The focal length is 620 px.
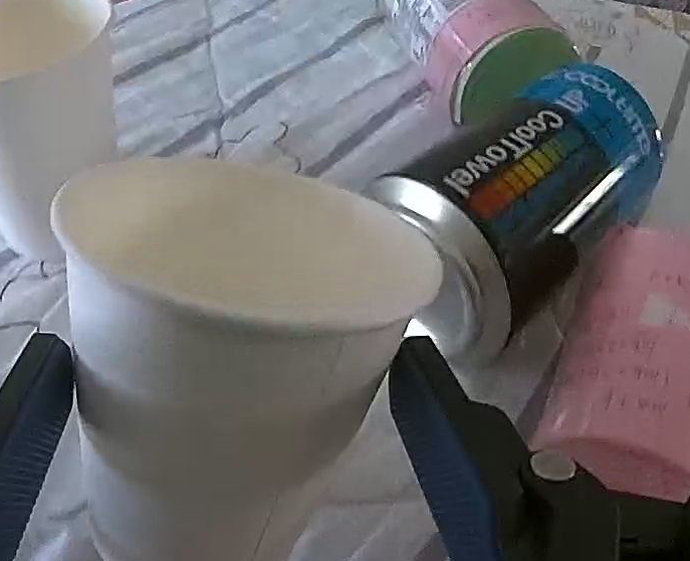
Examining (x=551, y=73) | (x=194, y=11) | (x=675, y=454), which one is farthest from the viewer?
(x=194, y=11)

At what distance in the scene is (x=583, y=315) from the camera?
16.8 centimetres

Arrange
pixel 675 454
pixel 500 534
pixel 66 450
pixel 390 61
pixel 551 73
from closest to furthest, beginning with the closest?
pixel 500 534, pixel 675 454, pixel 66 450, pixel 551 73, pixel 390 61

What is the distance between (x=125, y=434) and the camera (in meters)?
0.100

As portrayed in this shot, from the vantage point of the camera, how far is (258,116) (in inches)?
11.13

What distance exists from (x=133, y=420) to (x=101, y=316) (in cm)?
1.9

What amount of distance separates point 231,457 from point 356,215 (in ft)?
0.165

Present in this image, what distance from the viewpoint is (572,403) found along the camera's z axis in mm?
144

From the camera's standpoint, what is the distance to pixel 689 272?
14.5cm

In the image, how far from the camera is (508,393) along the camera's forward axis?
18.8cm

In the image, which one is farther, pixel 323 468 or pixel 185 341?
pixel 323 468

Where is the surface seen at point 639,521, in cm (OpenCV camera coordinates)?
(4.6, 3.7, 8.2)

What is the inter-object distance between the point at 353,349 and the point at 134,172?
0.188ft

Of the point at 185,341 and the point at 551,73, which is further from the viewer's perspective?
the point at 551,73

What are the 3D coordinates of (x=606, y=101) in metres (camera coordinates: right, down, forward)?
(0.093, -0.058, 0.196)

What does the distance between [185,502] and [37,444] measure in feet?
0.092

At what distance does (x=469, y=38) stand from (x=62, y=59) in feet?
0.522

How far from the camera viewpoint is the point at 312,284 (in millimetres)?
96

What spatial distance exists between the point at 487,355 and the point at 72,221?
12.4cm

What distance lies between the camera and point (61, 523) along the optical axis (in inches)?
5.87

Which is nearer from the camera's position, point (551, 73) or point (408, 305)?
point (408, 305)

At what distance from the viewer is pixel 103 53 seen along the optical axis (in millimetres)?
175

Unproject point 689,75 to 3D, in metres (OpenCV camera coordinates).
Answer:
(0.221, -0.115, 0.329)
